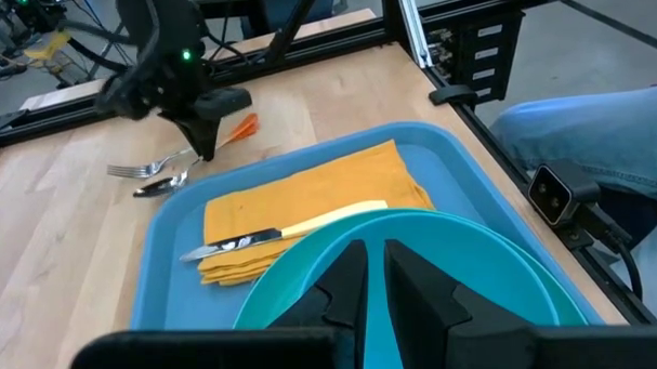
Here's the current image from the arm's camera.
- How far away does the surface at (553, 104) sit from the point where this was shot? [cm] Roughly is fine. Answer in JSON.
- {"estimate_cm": 76}
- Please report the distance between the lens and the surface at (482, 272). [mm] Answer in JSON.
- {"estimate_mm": 223}
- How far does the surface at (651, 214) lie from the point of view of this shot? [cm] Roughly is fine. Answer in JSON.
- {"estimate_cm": 63}
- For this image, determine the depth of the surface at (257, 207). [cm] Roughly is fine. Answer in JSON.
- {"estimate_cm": 39}
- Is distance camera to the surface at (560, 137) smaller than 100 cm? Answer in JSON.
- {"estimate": true}
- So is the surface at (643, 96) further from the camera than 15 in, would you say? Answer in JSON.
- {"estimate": true}
